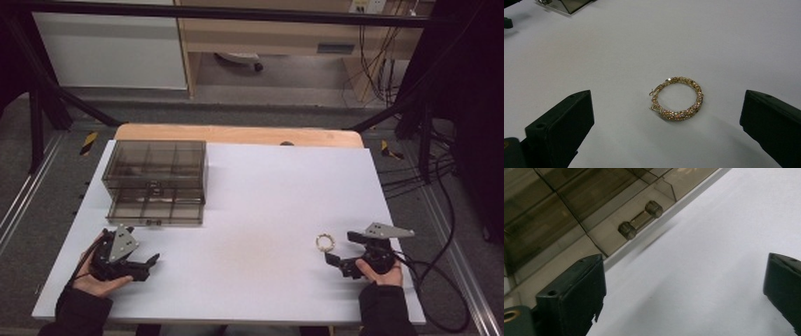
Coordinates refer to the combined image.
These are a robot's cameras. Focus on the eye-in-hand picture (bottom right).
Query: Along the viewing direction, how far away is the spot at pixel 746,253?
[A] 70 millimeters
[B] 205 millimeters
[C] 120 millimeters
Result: C
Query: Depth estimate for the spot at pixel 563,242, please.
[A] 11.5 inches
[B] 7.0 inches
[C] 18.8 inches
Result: B
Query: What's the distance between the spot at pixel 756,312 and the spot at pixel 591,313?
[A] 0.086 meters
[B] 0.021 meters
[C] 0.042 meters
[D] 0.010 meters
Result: A
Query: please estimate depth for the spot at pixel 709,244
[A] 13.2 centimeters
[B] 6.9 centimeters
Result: A
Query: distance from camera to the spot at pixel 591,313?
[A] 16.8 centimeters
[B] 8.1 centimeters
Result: B
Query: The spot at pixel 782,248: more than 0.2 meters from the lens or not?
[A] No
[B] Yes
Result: A
